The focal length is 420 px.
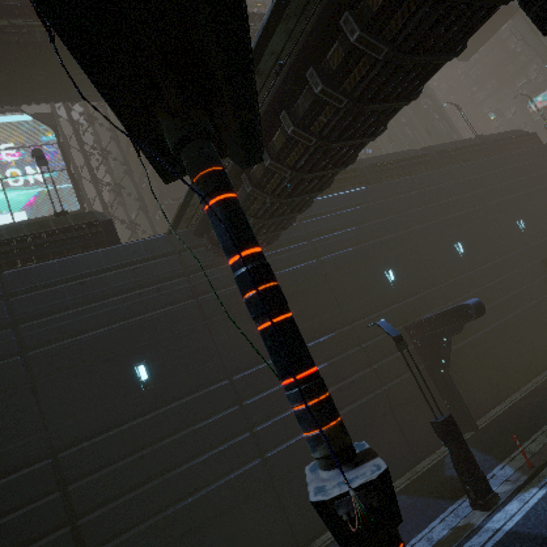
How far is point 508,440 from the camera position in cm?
1577

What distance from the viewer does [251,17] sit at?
23.9 meters

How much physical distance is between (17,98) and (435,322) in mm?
22845

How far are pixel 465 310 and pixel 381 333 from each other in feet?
11.6

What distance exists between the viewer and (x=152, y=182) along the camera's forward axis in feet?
96.8

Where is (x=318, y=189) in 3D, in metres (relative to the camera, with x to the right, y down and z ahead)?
(1.40, -2.74, 13.64)

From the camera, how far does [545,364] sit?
22692 millimetres

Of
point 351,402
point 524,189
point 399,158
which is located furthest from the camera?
point 524,189

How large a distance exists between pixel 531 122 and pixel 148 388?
7720 cm

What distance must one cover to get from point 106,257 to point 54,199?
13630 mm

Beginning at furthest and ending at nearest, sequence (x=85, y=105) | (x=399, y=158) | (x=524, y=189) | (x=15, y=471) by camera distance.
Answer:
(x=85, y=105), (x=524, y=189), (x=399, y=158), (x=15, y=471)

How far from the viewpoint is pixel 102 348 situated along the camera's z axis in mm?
13365

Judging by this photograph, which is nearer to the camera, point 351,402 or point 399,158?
point 351,402

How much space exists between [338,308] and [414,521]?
26.9ft

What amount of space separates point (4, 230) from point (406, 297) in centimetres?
1736

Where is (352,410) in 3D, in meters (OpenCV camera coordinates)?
(2.98, 5.28, 16.56)

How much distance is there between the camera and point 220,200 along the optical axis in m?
3.00

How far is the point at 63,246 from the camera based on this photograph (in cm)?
1455

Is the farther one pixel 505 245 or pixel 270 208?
pixel 505 245

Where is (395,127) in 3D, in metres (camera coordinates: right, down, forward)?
(11.57, -14.08, 41.23)

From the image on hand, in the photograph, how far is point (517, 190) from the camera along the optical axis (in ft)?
90.6

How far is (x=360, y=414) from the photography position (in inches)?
655

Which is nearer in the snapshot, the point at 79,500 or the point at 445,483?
the point at 79,500
